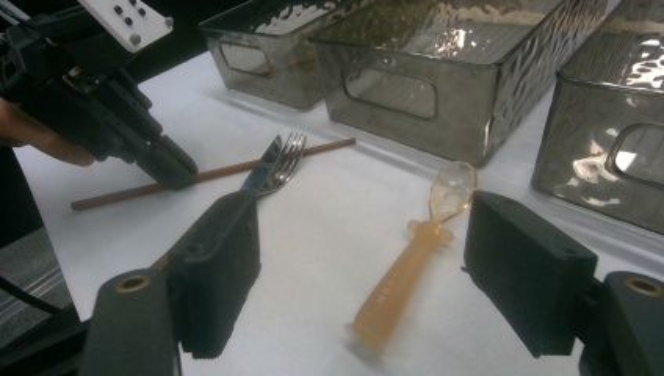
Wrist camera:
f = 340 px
Which one is less deep in the scene, the point at (x=577, y=251) or the amber plastic spoon at (x=418, y=245)?
1. the point at (x=577, y=251) 2. the amber plastic spoon at (x=418, y=245)
Answer: 1.
The point at (x=577, y=251) from the amber plastic spoon at (x=418, y=245), distance?
1. 0.13 m 2. 0.23 m
Answer: 1.
Guess how far the point at (x=478, y=41) is from the lens.
1. 0.38 m 2. 0.74 m
Answer: 1.
camera to the point at (x=235, y=96) distance pls
1. 0.12 m 2. 0.26 m 3. 0.18 m 4. 0.40 m
Answer: 4.
Measure the straight-line distance from the point at (x=220, y=54) to the point at (x=461, y=39).
1. 0.18 m 2. 0.28 m
Answer: 2.
Which is the more distant of the point at (x=639, y=238) and the point at (x=461, y=39)?
1. the point at (x=639, y=238) 2. the point at (x=461, y=39)
Answer: 2.
Distance between the point at (x=235, y=96) and the point at (x=639, y=238) please
1. 0.38 m 2. 0.56 m 3. 0.83 m
Answer: 1.
I want to know how far the point at (x=213, y=30) is from the camera.
1. 0.36 m 2. 0.25 m
Answer: 1.
